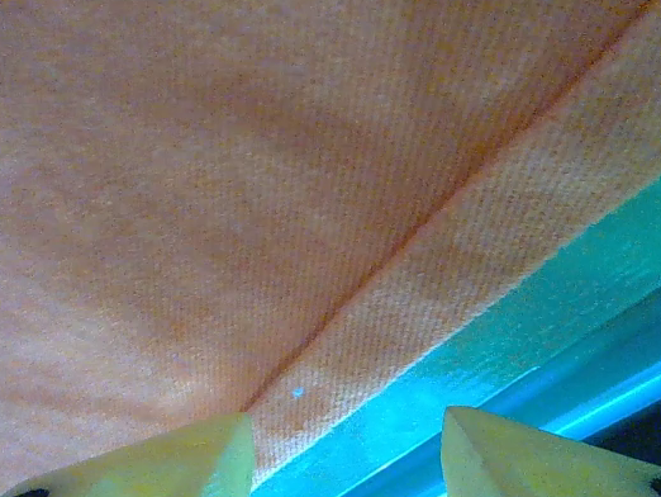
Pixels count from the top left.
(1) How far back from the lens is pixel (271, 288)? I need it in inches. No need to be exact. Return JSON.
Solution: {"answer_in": 4}
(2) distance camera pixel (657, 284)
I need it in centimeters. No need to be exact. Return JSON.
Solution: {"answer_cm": 8}
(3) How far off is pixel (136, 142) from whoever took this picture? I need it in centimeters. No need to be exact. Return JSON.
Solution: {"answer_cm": 8}
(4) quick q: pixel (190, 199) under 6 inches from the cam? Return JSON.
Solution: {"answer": true}
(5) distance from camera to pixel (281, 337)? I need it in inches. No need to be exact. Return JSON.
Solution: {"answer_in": 4}
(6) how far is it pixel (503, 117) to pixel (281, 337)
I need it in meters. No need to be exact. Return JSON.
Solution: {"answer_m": 0.06}
